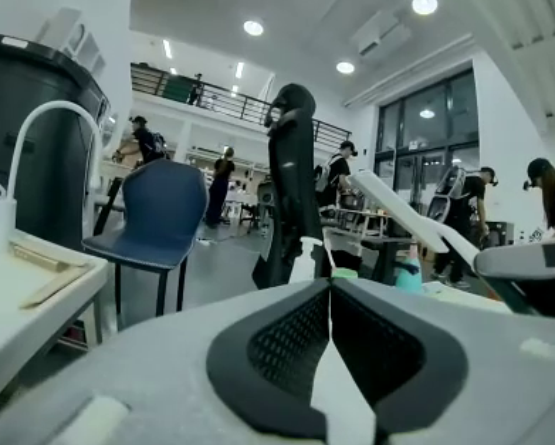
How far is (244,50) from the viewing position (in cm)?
484.9

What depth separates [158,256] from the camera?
32.13 inches

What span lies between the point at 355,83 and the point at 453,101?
305.4 cm

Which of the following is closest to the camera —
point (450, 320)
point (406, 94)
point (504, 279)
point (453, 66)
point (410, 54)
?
point (450, 320)

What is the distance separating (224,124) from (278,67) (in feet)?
7.768

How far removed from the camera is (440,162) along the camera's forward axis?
369.4 centimetres

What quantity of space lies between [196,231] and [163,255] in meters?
0.264

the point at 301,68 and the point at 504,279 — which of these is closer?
the point at 504,279

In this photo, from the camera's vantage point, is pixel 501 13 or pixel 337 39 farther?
pixel 337 39

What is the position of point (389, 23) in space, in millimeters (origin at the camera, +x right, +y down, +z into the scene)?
(2200, -4205, 2880)

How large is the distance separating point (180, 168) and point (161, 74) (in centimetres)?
543.7

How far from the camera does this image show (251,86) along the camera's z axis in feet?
17.874

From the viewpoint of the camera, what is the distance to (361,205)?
262.9cm

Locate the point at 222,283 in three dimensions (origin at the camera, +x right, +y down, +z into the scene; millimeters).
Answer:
(-456, 501, 1820)

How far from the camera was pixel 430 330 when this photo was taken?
0.057 m

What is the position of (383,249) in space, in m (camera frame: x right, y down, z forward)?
(0.290, 0.085, 0.556)

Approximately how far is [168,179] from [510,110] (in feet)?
15.571

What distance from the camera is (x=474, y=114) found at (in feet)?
9.068

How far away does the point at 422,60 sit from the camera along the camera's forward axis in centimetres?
321.6

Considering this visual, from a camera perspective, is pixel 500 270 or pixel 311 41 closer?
pixel 500 270

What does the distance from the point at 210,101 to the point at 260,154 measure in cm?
193.0

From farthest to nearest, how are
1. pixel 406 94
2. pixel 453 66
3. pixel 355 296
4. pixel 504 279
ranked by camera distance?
pixel 406 94
pixel 453 66
pixel 504 279
pixel 355 296

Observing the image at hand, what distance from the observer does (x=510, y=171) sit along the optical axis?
82.54 inches
